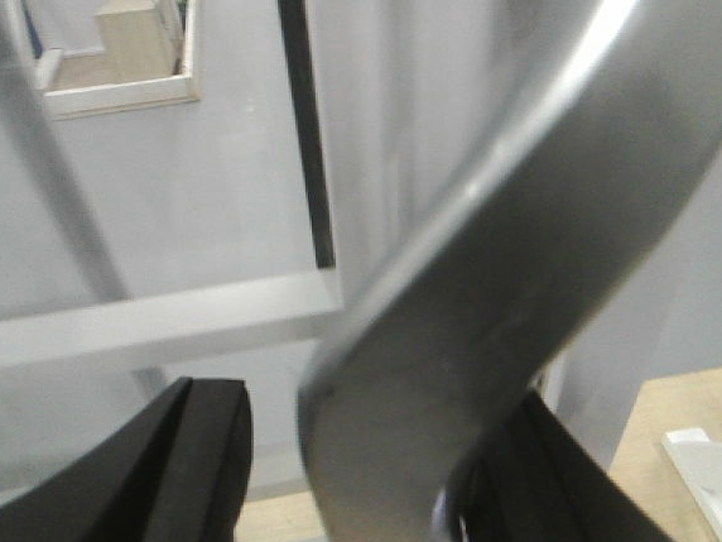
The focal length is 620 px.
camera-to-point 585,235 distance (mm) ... 64
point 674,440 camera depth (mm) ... 1134
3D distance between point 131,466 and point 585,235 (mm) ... 64
